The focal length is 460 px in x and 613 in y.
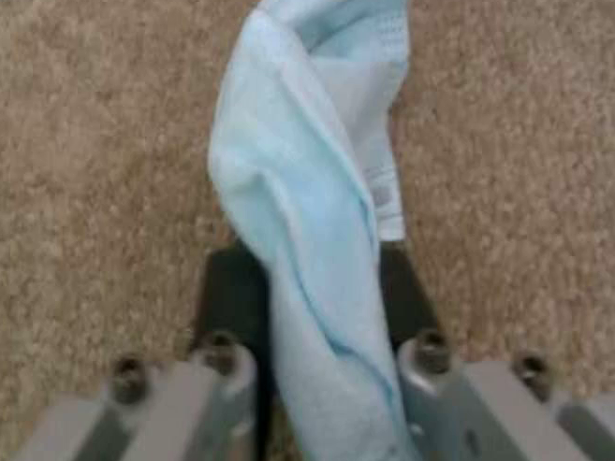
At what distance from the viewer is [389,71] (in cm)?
12.2

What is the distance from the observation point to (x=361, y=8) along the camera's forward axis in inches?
4.60

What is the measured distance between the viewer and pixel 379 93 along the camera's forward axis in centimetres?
12.2

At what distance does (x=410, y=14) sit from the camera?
0.16 m

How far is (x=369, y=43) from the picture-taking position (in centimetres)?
11.9

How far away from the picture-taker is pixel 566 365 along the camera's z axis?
4.89 inches

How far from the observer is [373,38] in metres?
0.12

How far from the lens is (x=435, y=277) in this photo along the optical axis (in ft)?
0.43
